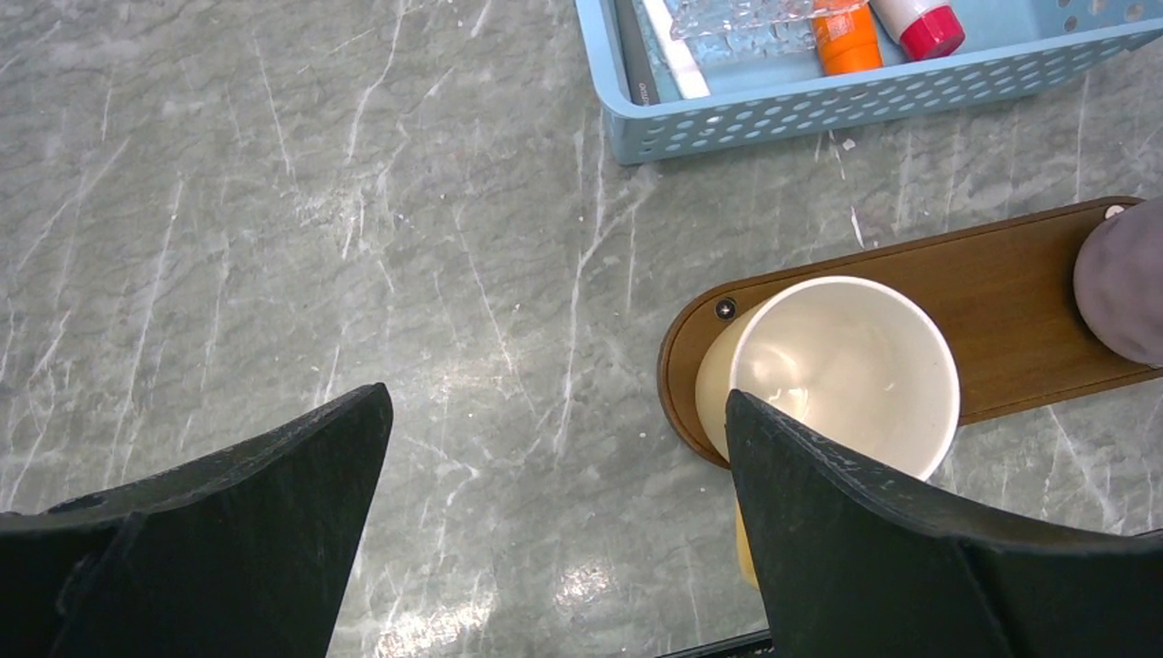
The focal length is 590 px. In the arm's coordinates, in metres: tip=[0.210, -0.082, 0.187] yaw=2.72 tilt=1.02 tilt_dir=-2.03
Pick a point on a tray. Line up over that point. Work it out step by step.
Tray: at (986, 274)
Spot straight below the gripper: (551, 406)
Gap right in the image ~ 0.232 m
Gap up in the image ~ 0.072 m
Image right, in the arm's axes = (cos(yaw), sin(yaw)) = (cos(2.72), sin(2.72)) = (-0.912, 0.409)
Image up, in the arm's axes = (-sin(yaw), cos(yaw)) = (-0.409, -0.912)
Move = gap right * image right + gap up * image up = 0.232 * (-0.912, 0.409) + 0.072 * (-0.409, -0.912) = (-0.241, 0.029) m
New position = tip + move = (0.210, -0.082) + (-0.241, 0.029) = (-0.031, -0.053) m
Distance to move = sqrt((-0.241)**2 + 0.029**2) = 0.243 m
Lined up already (within 0.02 m)? 0.243 >= 0.02, so no
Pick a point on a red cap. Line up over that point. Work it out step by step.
Red cap: at (934, 34)
Spot straight below the gripper: (551, 406)
Gap right in the image ~ 0.206 m
Gap up in the image ~ 0.204 m
Image right, in the arm's axes = (cos(yaw), sin(yaw)) = (cos(2.72), sin(2.72)) = (-0.912, 0.409)
Image up, in the arm's axes = (-sin(yaw), cos(yaw)) = (-0.409, -0.912)
Move = gap right * image right + gap up * image up = 0.206 * (-0.912, 0.409) + 0.204 * (-0.409, -0.912) = (-0.271, -0.102) m
New position = tip + move = (0.210, -0.082) + (-0.271, -0.102) = (-0.061, -0.184) m
Distance to move = sqrt((-0.271)**2 + (-0.102)**2) = 0.290 m
Lined up already (within 0.02 m)? 0.290 >= 0.02, so no
